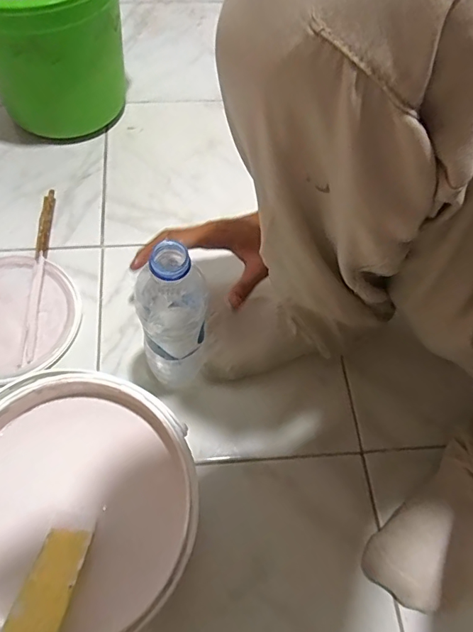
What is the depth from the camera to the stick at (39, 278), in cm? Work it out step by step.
Edges: (49, 190), (26, 365)
Physical size across the view ≈ 23.3 cm
Size in the image = √((49 − 26)² + (365 − 190)²) = 177 px
Focal length ≈ 450 px
Distance from the camera = focal length × physical size / size in the image = 450 × 23.3 / 177 = 59.2 cm
